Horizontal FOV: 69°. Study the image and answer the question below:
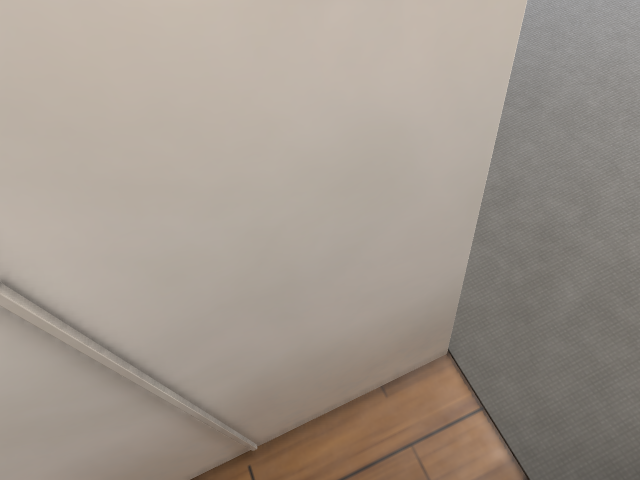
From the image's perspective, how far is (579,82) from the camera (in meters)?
1.484

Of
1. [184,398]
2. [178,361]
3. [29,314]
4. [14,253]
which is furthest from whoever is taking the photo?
[184,398]

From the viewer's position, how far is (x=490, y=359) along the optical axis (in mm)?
1062

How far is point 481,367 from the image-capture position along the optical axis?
1.055 meters

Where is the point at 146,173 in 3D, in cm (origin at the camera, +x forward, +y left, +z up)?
(35.4, 13.3, 5.1)

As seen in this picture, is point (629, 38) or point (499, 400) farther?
point (629, 38)

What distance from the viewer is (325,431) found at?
104.6cm

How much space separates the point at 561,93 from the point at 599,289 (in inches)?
27.32

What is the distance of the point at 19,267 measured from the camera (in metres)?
0.375

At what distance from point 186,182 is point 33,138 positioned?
0.111 m

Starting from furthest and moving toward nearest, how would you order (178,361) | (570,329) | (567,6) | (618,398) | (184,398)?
(567,6), (570,329), (618,398), (184,398), (178,361)

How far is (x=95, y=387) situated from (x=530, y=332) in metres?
0.925

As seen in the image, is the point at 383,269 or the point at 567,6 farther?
the point at 567,6

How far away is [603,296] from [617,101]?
686 mm

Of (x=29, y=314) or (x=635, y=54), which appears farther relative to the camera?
(x=635, y=54)

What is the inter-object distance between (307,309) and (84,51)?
435mm

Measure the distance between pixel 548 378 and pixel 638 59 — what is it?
1.141 m

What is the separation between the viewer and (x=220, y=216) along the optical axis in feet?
1.390

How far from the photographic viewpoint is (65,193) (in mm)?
339

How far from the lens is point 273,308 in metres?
0.594

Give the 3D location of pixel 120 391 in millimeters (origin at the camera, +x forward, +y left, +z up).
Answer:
(598, 258, -196)

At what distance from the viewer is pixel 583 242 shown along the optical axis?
1183mm

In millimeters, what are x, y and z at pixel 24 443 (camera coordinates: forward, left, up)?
(601, 384, -265)
